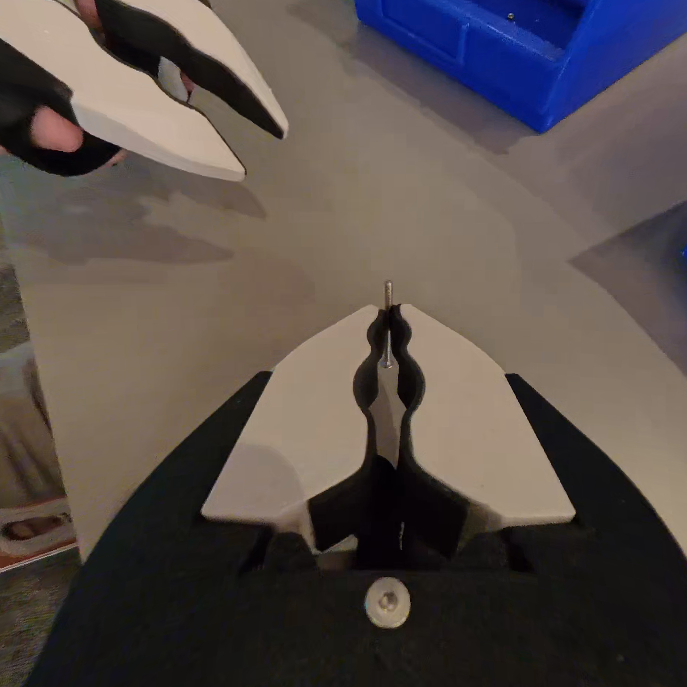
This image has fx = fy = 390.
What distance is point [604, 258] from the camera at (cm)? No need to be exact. around 18 centimeters
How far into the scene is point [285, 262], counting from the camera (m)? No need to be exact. around 0.21 meters
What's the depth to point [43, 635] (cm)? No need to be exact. around 24 centimeters
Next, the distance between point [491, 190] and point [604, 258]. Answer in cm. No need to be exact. around 7 centimeters
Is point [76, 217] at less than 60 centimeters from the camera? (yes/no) yes
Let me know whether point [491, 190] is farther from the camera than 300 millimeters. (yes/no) no
